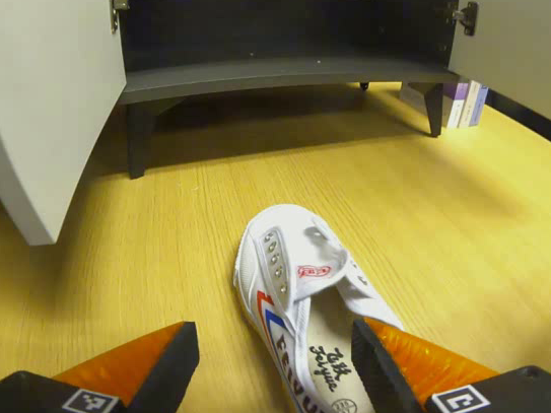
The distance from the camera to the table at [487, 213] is 12.9 inches.
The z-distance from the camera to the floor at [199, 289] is 10.0 inches.
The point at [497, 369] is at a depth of 7.1 inches.
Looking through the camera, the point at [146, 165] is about 15.3 inches away.
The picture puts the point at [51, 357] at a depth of 7.2 inches.
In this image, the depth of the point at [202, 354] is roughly 8.2 inches.
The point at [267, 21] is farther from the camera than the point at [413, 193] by 5.5 inches.
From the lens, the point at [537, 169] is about 16.4 inches away.
